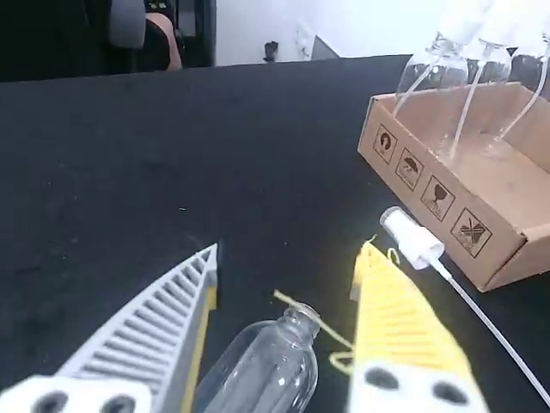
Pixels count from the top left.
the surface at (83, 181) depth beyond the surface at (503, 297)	7.2 centimeters
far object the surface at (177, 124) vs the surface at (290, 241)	the surface at (177, 124)
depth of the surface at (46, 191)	31.9 centimeters
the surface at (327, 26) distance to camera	126.0 centimeters
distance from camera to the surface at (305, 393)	20.5 centimeters
